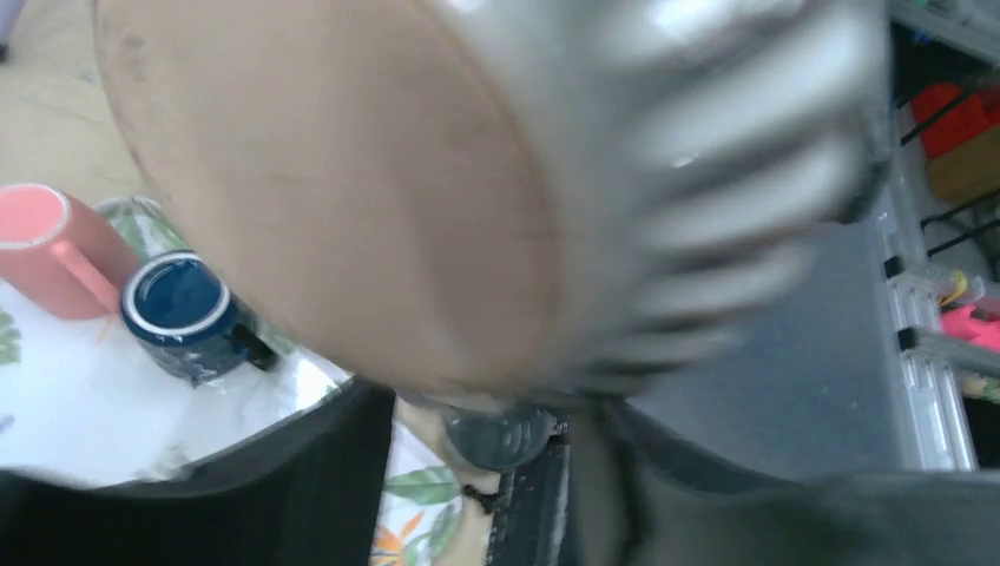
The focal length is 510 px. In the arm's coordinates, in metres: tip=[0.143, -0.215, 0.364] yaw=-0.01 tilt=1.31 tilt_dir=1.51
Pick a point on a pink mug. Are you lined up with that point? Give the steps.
Pink mug: pixel (67, 258)
Spot straight below the gripper: (407, 484)
Offset right in the picture: about -0.267 m
Offset up in the picture: about 0.138 m
Picture right, in the arm's axes = (cos(yaw), sin(yaw)) = (cos(-0.01), sin(-0.01)) = (1.000, -0.010)
Picture up, in the arm's axes = (-sin(yaw), cos(yaw)) = (0.010, 1.000)
Move = offset right * picture right + offset up * picture up = -0.267 * (1.000, -0.010) + 0.138 * (0.010, 1.000) = (-0.266, 0.141) m
New position = tip + move = (0.143, -0.215) + (-0.266, 0.141) = (-0.123, -0.074) m
Distance to move = sqrt((-0.266)^2 + 0.141^2) = 0.301 m
Lined up (within 0.02 m)? 0.301 >= 0.02, so no
